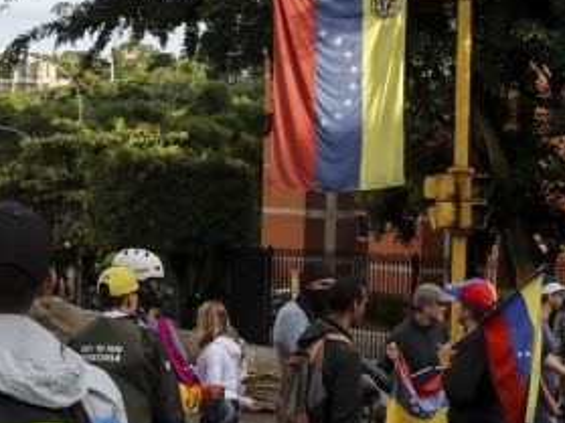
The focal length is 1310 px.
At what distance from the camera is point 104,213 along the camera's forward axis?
3139 cm

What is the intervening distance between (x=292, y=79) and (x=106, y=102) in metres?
43.7

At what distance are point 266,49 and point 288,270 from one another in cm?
667

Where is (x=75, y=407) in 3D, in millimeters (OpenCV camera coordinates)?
(-425, 404, 2697)

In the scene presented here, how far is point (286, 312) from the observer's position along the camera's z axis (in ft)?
28.5

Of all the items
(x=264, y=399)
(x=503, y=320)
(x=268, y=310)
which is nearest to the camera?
(x=503, y=320)

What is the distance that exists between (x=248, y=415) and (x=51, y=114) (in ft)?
145

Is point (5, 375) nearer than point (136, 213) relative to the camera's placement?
Yes

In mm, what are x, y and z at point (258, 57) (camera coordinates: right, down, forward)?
(-381, -2430, 20834)

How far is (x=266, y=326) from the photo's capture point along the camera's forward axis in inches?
1000

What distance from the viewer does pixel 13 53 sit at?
18.6m

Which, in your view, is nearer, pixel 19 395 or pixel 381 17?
pixel 19 395

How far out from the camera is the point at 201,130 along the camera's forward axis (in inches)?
1747

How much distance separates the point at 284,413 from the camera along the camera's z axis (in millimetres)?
6818

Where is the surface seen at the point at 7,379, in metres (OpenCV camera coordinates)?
(-0.55, 0.33, 2.61)

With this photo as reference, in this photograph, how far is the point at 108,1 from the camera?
19326 millimetres

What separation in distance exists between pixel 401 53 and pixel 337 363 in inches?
263

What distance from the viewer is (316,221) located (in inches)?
2015

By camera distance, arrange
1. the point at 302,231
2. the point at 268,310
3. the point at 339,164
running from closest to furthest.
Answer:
the point at 339,164, the point at 268,310, the point at 302,231

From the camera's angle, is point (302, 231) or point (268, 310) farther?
point (302, 231)

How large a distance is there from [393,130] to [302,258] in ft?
41.1

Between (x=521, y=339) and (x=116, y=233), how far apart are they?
2446 centimetres

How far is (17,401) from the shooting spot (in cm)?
261
